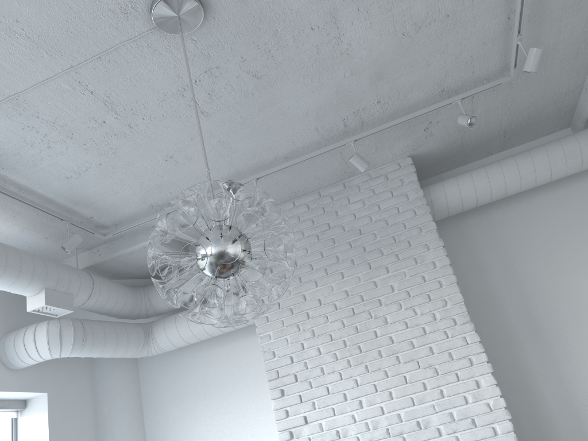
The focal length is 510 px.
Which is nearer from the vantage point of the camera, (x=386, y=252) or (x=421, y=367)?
(x=421, y=367)

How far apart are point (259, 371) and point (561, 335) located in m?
2.58

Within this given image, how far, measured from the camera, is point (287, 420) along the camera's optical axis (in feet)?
12.8

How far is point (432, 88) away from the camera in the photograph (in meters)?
3.50

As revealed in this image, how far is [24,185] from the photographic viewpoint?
11.2 ft

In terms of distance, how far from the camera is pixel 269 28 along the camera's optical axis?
2674 millimetres

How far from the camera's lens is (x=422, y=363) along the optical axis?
3728 mm

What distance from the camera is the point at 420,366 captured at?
3726mm

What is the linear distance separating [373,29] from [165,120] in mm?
1352

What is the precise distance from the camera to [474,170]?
4.24 metres

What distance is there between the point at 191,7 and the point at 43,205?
6.72ft

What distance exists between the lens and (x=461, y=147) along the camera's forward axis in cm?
440

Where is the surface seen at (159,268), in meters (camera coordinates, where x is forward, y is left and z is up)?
(1.73, 0.46, -0.16)

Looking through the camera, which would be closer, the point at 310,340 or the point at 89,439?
the point at 310,340

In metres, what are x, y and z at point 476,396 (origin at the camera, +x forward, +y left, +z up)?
(3.55, -1.27, -1.23)

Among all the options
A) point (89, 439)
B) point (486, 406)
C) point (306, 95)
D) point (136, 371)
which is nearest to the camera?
point (306, 95)

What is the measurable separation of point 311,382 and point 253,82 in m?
2.31

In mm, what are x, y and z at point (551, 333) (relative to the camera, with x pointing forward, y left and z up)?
(4052, -2049, -902)

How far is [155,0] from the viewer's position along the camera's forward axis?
92.4 inches

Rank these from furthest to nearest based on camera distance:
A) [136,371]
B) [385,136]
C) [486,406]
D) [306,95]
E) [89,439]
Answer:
[136,371] > [89,439] > [385,136] > [486,406] > [306,95]

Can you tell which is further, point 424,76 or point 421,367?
point 421,367

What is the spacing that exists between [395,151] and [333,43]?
4.95 feet

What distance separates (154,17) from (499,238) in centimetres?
336
